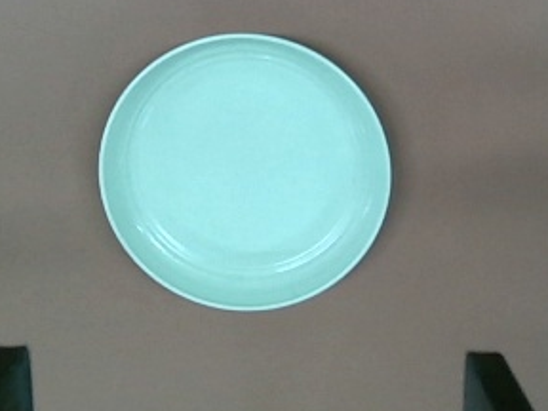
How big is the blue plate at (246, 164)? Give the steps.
Actual size ≈ 19.8 cm
Edge pixels: (99, 172), (389, 172)
Apparent size = 389 - 99 = 290 px
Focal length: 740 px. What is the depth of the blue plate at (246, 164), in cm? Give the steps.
Distance from the camera = focal length × actual size / apparent size = 740 × 19.8 / 290 = 50.5 cm
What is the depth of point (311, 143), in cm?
51.7
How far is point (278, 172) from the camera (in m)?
0.523
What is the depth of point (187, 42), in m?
0.504
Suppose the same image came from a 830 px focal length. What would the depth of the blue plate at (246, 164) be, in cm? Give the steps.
Distance from the camera = focal length × actual size / apparent size = 830 × 19.8 / 290 = 56.7 cm
